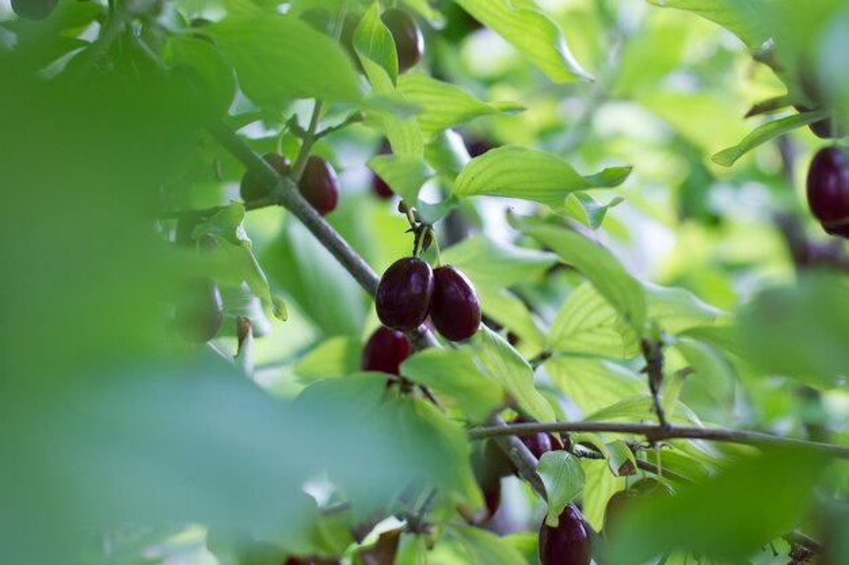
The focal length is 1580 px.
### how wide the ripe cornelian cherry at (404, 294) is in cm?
1.3

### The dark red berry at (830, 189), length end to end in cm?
2.2

